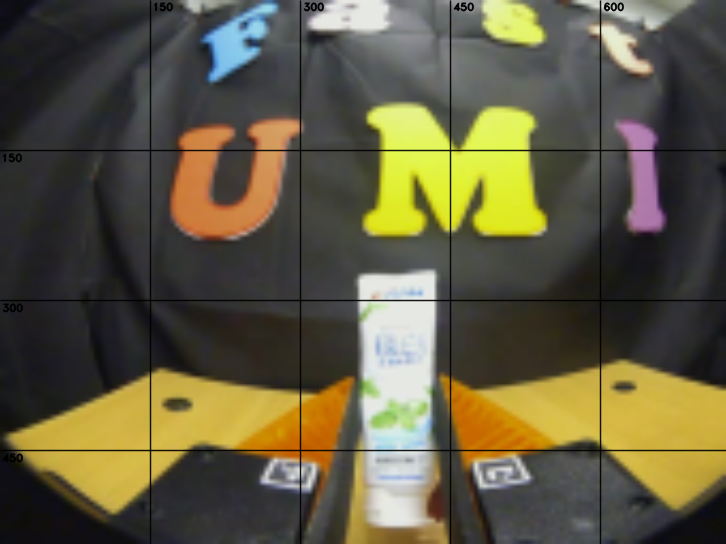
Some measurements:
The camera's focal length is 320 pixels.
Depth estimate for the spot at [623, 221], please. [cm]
The depth is 47.3 cm.
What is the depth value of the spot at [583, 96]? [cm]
The spot at [583, 96] sits about 47.4 cm away.
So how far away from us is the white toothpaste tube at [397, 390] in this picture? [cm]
Roughly 11.8 cm from the viewpoint.
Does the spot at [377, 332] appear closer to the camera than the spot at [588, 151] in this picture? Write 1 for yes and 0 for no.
1
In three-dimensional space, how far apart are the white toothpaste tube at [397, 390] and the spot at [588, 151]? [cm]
Roughly 67.0 cm.
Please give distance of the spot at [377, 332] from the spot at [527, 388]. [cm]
53.7 cm or so.
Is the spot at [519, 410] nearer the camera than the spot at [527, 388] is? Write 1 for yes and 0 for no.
1
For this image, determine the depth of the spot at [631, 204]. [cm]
I'd estimate 46.1 cm.
